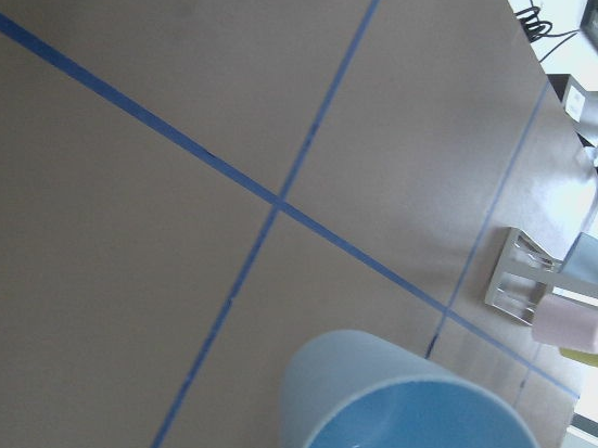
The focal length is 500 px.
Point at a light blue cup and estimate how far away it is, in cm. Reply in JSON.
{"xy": [341, 407], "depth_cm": 16.0}
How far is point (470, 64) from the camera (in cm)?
65.0
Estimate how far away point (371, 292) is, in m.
0.61
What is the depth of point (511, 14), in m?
0.69
